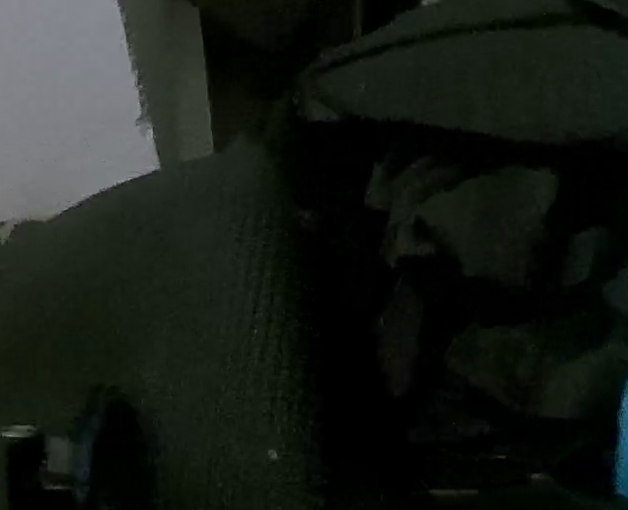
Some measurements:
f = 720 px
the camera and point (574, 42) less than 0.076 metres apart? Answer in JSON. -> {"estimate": false}
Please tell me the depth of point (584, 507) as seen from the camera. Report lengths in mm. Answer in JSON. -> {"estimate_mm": 78}
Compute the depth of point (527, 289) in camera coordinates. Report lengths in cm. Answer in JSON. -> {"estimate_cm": 16.8}
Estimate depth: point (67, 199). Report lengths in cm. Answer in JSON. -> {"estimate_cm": 26.4}
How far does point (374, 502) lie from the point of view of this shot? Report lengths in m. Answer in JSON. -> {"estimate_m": 0.078}
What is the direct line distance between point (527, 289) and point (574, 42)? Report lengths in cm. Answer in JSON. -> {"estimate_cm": 6.0}
